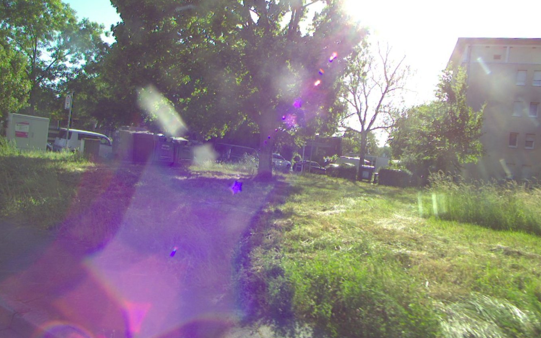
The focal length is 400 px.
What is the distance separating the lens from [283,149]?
5177 cm

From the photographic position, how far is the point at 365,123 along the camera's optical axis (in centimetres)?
3474

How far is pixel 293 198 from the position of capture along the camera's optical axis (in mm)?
11983

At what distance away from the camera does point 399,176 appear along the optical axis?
32.2 m

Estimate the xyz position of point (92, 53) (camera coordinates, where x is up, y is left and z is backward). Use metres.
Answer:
(8.78, 14.07, -30.41)

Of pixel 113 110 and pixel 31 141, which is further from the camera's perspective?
pixel 113 110

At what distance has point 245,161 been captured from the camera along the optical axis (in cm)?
2547

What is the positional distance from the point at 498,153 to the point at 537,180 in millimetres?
3659

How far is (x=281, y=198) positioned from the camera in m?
11.5

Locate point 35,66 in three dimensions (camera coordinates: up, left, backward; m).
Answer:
(6.75, 16.18, -26.28)

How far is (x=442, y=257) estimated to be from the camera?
19.3 ft

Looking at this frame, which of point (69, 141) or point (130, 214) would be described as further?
point (69, 141)

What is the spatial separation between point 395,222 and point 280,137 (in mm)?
39659

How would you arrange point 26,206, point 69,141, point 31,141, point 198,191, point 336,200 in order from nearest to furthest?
point 26,206
point 198,191
point 336,200
point 31,141
point 69,141

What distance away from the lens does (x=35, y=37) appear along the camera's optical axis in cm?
2516

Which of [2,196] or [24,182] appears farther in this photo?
[24,182]

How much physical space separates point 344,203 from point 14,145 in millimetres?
12310

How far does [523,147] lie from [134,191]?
1445 inches

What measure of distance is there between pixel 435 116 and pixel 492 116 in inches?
701

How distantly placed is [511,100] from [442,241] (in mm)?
34788

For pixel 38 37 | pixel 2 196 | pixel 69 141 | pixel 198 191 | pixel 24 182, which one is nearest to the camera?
pixel 2 196

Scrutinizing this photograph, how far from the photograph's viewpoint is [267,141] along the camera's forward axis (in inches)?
619

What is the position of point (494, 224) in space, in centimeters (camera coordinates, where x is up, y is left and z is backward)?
(-130, -546, -1002)
